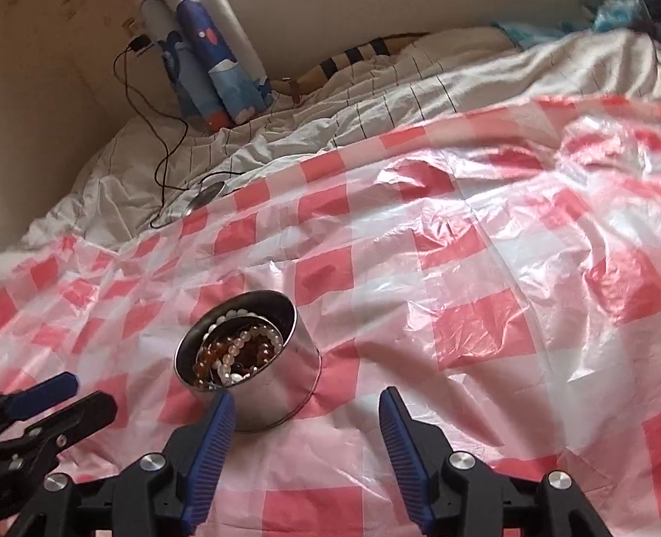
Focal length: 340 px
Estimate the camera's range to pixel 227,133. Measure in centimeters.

Roughly 74.5 centimeters from the viewpoint.

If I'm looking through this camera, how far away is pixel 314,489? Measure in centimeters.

Looks like 15.4 centimeters.

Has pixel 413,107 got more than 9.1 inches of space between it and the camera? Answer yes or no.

yes

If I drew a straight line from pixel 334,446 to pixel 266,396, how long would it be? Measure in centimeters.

Looks like 5.3 centimeters.

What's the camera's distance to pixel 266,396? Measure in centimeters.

That's 19.8 centimeters.

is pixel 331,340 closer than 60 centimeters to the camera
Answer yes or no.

yes

